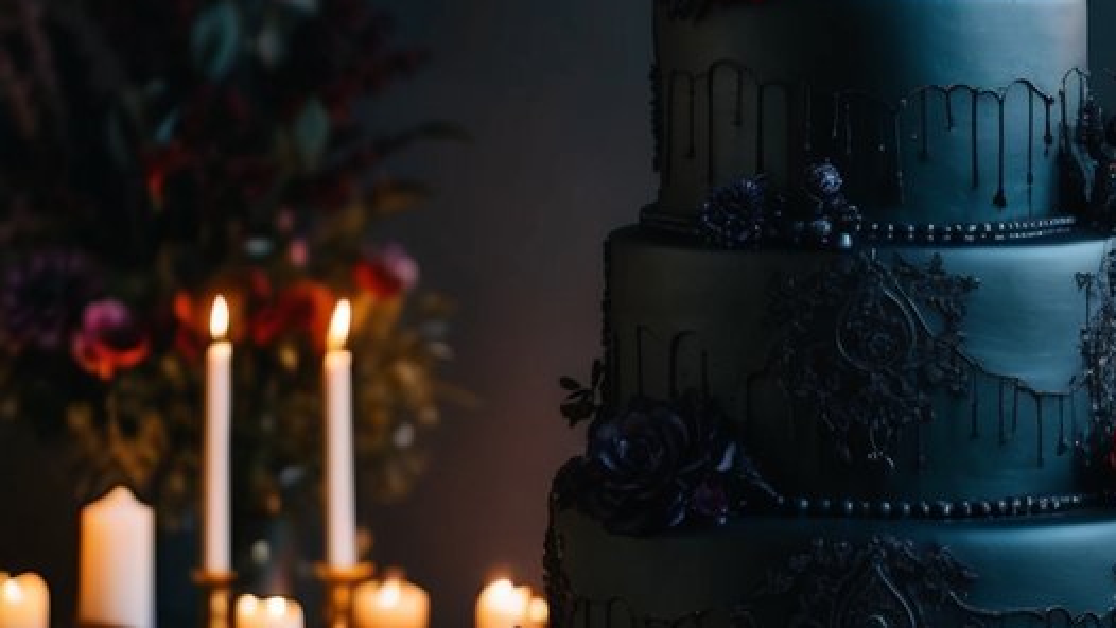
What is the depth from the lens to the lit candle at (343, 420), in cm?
400.4
